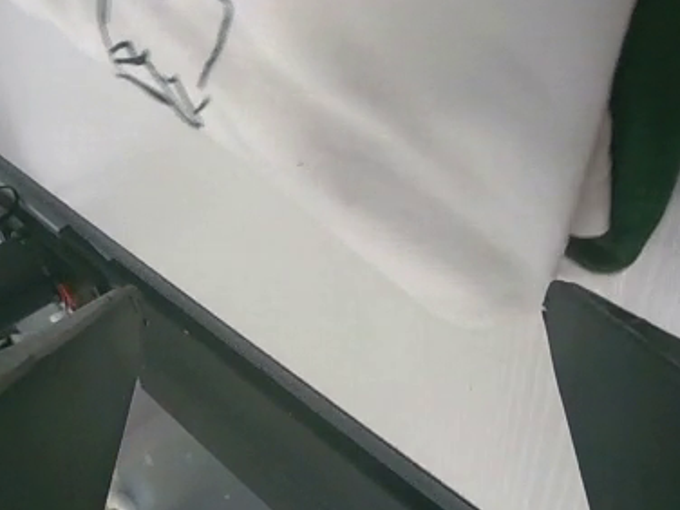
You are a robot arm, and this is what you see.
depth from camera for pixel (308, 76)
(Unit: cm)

21.0 cm

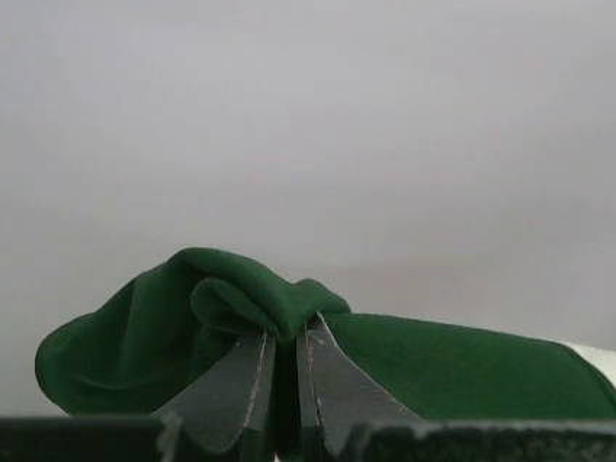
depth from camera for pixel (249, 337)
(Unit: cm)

11.6 cm

